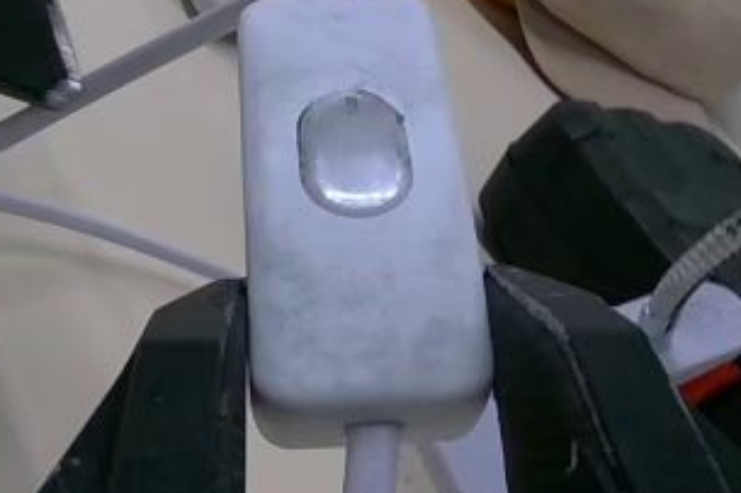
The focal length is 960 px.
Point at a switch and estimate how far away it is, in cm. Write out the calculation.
Pixel: (346, 207)
Edges: (298, 157), (410, 150)
Size in pixels = √((410 - 298)² + (157 - 150)²) = 112 px
Real size ≈ 1.2 cm
Depth = focal length × real size / size in pixels = 960 × 1.2 / 112 = 10.3 cm
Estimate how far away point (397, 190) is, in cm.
10.1
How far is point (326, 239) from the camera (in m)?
0.098
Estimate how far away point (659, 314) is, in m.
0.292
